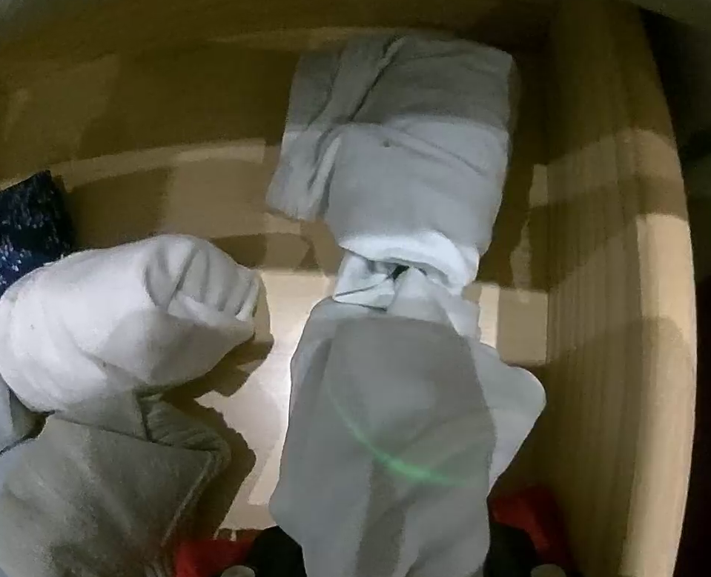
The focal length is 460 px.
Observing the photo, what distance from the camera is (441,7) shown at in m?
0.18

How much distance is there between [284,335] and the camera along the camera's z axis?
0.19m

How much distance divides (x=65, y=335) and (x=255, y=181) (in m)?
0.10

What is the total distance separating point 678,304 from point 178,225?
0.19 meters

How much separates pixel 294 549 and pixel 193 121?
0.629 ft

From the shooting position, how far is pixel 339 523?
0.243 feet

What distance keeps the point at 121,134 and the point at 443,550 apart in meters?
0.23

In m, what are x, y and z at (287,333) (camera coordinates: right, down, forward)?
(-0.028, 0.018, 0.186)

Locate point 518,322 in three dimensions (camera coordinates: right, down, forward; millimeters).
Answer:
(67, 13, 180)

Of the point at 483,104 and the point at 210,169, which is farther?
the point at 210,169

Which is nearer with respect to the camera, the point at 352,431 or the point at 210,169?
the point at 352,431

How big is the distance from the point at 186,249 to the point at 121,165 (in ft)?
0.32

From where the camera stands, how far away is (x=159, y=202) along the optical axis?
195mm

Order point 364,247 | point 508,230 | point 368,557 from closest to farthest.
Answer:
point 368,557 → point 364,247 → point 508,230

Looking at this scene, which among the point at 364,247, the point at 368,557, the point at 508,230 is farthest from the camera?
the point at 508,230

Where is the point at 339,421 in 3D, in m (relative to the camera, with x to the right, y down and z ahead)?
(-0.003, 0.026, 0.086)

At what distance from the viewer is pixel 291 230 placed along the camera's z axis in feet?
0.63

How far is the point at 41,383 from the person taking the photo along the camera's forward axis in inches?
5.82

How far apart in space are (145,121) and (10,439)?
16.0 cm

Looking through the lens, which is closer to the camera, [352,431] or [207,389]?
[352,431]

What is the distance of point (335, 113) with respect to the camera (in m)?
0.16

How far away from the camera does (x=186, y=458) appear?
0.487 ft

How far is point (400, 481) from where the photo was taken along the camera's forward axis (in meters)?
0.08
